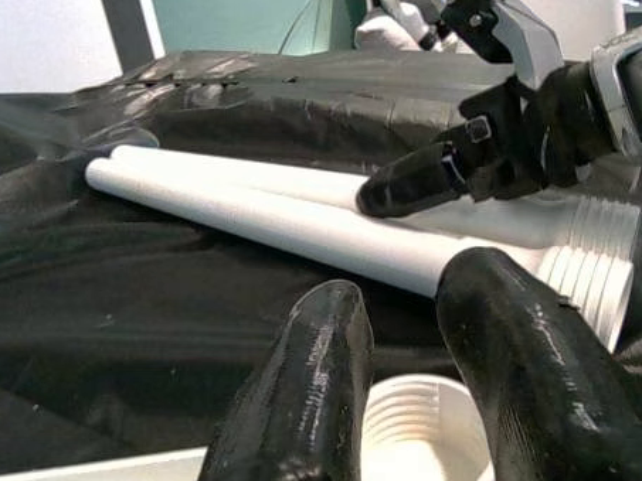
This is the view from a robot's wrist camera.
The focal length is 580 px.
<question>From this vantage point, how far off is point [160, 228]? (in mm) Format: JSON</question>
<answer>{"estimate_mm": 385}</answer>
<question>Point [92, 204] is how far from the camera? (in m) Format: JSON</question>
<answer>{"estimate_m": 0.415}</answer>
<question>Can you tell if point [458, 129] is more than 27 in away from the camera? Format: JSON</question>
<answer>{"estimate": false}</answer>
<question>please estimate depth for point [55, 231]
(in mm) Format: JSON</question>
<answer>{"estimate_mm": 388}</answer>
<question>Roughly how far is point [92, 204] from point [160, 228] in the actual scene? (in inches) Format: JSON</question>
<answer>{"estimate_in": 2.6}</answer>
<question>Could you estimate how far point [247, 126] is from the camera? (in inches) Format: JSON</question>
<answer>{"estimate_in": 19.4}</answer>
